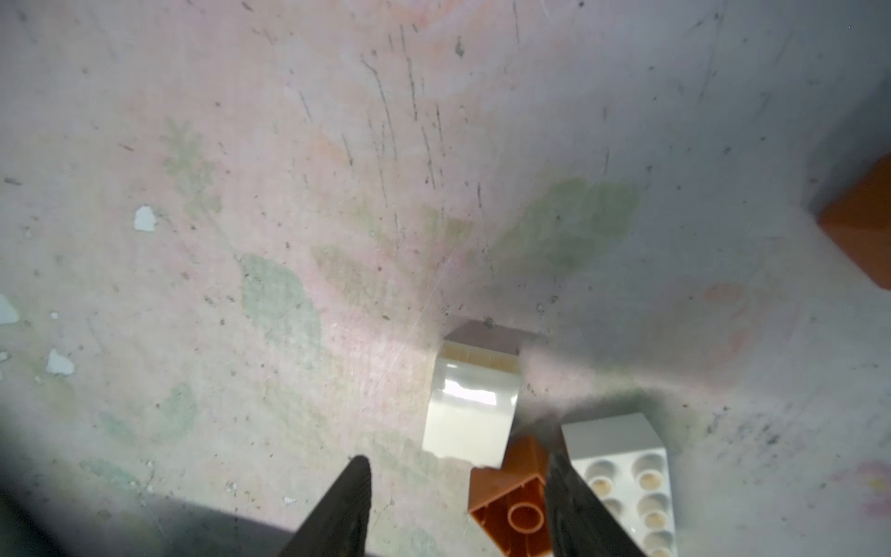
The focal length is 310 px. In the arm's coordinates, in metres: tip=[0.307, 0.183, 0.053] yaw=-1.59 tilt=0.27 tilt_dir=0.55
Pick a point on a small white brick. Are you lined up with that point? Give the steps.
Small white brick: pixel (470, 414)
Spot straight below the gripper: (458, 419)
Offset right in the image ≈ 0.004 m
Offset up in the image ≈ 0.002 m
Image right, in the arm's axes = (cos(yaw), sin(yaw)) = (cos(-1.59), sin(-1.59)) = (-0.019, -1.000)
Image up, in the arm's axes = (-sin(yaw), cos(yaw)) = (1.000, -0.019)
Move = offset right × image right + offset up × image up = 0.004 × (-0.019, -1.000) + 0.002 × (1.000, -0.019) = (0.002, -0.004) m
New position = tip + move = (0.307, 0.183) + (0.002, -0.004) = (0.309, 0.179) m
Length of the move = √(0.002² + (-0.004)²) = 0.004 m
Lined up (within 0.02 m)? 0.004 < 0.02, so yes
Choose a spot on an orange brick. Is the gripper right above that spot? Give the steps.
Orange brick: pixel (511, 501)
Spot straight below the gripper: (458, 419)
Offset right in the image ≈ 0.020 m
Offset up in the image ≈ -0.027 m
Image right, in the arm's axes = (cos(yaw), sin(yaw)) = (cos(-1.59), sin(-1.59)) = (-0.019, -1.000)
Image up, in the arm's axes = (-sin(yaw), cos(yaw)) = (1.000, -0.019)
Move = offset right × image right + offset up × image up = 0.020 × (-0.019, -1.000) + (-0.027) × (1.000, -0.019) = (-0.027, -0.019) m
New position = tip + move = (0.307, 0.183) + (-0.027, -0.019) = (0.280, 0.164) m
Length of the move = √((-0.027)² + (-0.019)²) = 0.033 m
Lined up (within 0.02 m)? 0.033 ≥ 0.02, so no
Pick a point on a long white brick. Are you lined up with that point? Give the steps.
Long white brick: pixel (627, 477)
Spot straight below the gripper: (458, 419)
Offset right in the image ≈ 0.059 m
Offset up in the image ≈ -0.015 m
Image right, in the arm's axes = (cos(yaw), sin(yaw)) = (cos(-1.59), sin(-1.59)) = (-0.019, -1.000)
Image up, in the arm's axes = (-sin(yaw), cos(yaw)) = (1.000, -0.019)
Move = offset right × image right + offset up × image up = 0.059 × (-0.019, -1.000) + (-0.015) × (1.000, -0.019) = (-0.016, -0.059) m
New position = tip + move = (0.307, 0.183) + (-0.016, -0.059) = (0.291, 0.124) m
Length of the move = √((-0.016)² + (-0.059)²) = 0.061 m
Lined up (within 0.02 m)? 0.061 ≥ 0.02, so no
